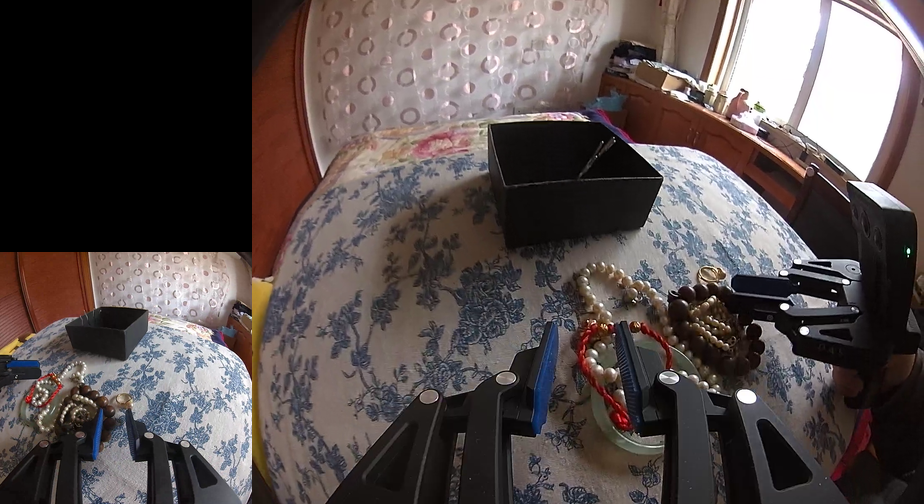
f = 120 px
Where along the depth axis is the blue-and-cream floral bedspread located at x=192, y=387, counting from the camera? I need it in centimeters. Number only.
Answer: 15.7
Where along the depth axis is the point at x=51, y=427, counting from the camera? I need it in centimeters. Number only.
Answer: 11.8
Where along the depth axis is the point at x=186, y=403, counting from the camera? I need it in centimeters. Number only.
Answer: 14.1
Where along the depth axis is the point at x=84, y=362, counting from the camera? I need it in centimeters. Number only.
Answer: 19.3
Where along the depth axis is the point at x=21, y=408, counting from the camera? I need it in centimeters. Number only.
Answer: 13.0
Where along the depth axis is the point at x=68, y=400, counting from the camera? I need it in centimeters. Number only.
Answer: 13.4
